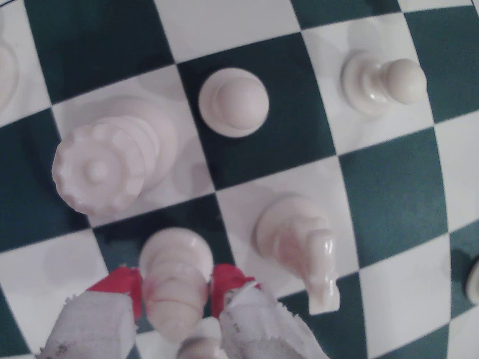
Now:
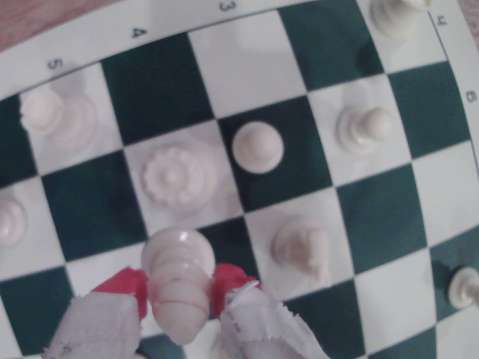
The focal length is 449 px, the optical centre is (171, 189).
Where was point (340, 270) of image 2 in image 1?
[343, 260]
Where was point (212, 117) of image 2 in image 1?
[171, 62]
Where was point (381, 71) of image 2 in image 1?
[397, 8]
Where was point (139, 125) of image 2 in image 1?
[72, 76]
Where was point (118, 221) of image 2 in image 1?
[50, 203]
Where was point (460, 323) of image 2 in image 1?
[477, 318]
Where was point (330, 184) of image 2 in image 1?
[333, 152]
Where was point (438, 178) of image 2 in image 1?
[462, 148]
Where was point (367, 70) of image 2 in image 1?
[379, 6]
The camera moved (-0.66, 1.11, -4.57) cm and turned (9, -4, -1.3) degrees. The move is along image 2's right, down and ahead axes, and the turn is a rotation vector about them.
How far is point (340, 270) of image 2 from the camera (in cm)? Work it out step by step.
Match in image 1: (343, 260)
Lens distortion: too large to triangulate
Depth ≈ 16.4 cm
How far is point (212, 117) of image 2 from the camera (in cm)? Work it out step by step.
Match in image 1: (171, 62)
Lens distortion: too large to triangulate
Depth ≈ 16.9 cm
